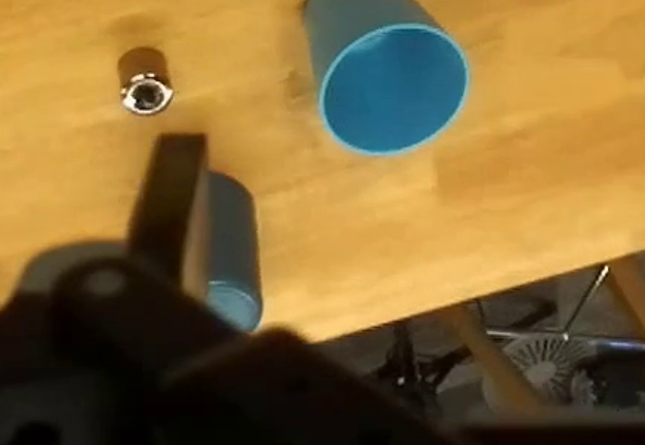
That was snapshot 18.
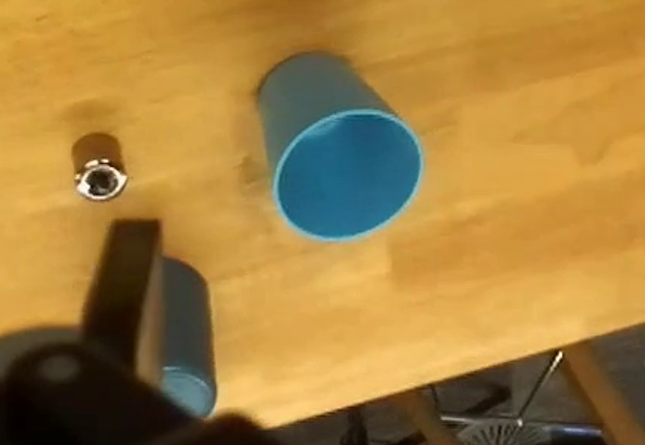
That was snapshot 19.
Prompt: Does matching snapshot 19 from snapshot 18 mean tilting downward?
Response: no

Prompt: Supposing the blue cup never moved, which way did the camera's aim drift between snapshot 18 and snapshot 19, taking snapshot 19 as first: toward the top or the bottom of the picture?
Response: the bottom

